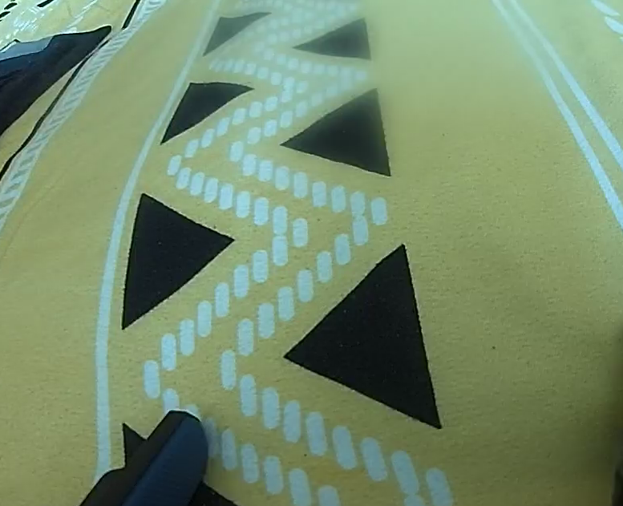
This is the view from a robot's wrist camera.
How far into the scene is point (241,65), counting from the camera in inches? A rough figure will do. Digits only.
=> 9
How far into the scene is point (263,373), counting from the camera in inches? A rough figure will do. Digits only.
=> 5
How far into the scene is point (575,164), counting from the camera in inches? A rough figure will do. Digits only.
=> 6
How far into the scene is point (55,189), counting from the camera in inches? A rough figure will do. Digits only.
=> 7
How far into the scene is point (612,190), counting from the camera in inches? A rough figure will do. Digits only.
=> 5
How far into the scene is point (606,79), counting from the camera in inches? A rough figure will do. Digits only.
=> 7
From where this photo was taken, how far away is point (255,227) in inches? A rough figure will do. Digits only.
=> 6
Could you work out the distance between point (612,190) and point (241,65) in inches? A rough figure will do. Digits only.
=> 7
